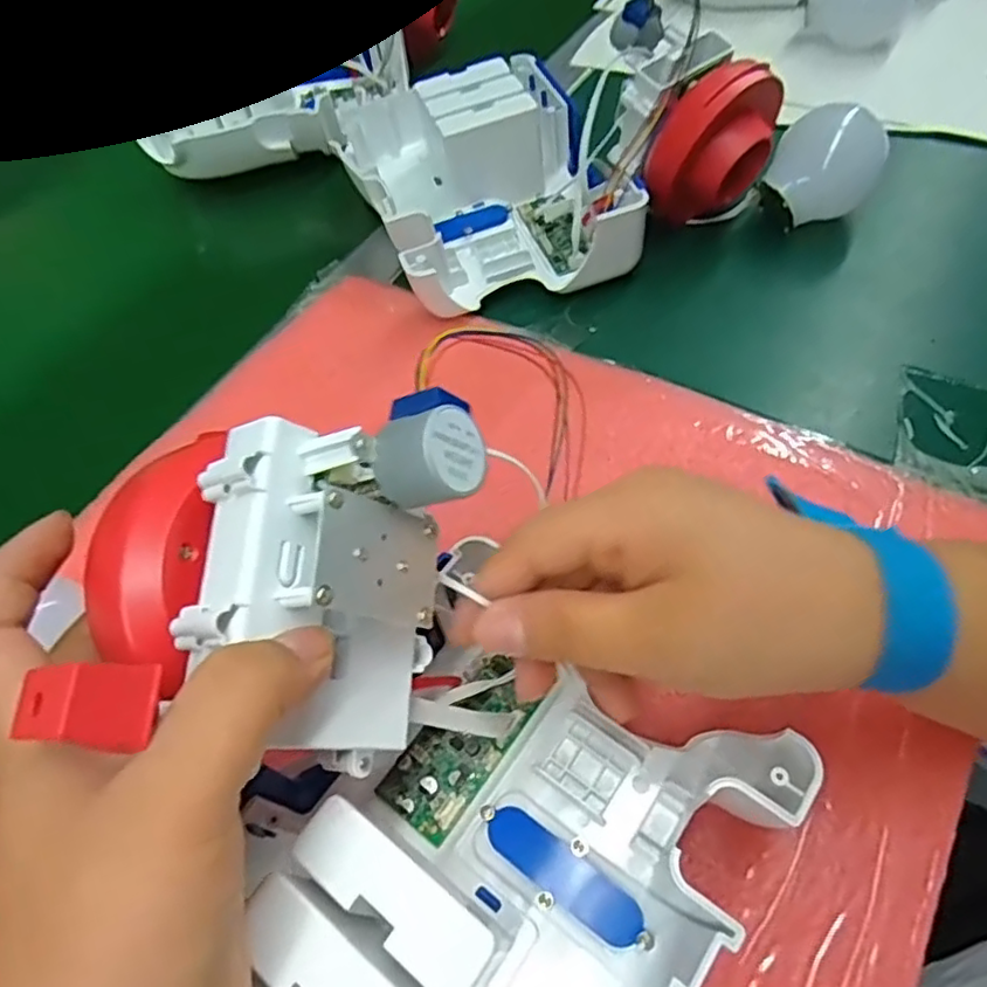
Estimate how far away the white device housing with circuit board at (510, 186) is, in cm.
42.8
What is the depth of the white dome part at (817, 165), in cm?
40.6
